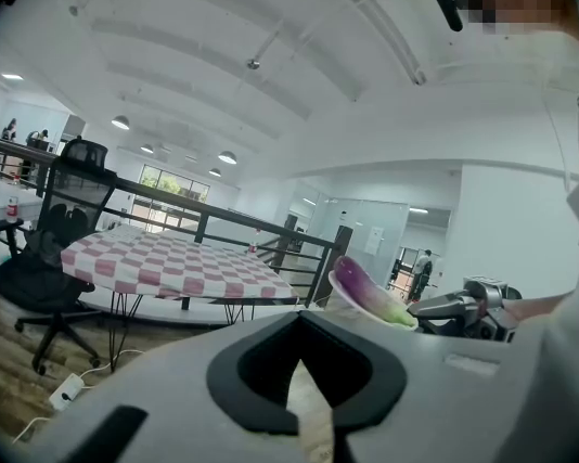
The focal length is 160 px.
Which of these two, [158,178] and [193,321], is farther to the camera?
[158,178]

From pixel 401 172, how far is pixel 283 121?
3343 millimetres

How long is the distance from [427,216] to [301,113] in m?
5.18

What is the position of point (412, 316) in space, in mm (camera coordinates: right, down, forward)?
(182, 125, 192)

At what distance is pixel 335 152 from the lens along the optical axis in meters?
2.71

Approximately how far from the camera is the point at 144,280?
1.699ft

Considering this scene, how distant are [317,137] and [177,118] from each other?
15.110ft

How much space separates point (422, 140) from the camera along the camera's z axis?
1507 mm

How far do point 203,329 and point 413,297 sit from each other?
4832 mm

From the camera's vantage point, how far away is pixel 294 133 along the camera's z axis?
4167mm

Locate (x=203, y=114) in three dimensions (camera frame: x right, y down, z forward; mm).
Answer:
(-2646, -3594, 4108)

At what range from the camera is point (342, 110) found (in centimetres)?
281.9

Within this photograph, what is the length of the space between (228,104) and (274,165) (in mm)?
2178

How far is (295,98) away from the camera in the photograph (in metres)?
3.28

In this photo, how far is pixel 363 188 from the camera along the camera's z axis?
4.47 metres

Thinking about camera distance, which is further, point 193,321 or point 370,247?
point 370,247

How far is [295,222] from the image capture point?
3571 millimetres

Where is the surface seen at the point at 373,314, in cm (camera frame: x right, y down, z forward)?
(11.7, 11.7, 19.9)

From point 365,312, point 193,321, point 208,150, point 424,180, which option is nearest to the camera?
point 365,312

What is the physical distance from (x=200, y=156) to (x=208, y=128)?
54.65 inches

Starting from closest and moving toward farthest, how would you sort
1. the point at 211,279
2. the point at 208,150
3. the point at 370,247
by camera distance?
the point at 211,279, the point at 370,247, the point at 208,150

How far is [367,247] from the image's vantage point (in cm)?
407.0

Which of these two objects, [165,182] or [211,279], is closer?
[211,279]
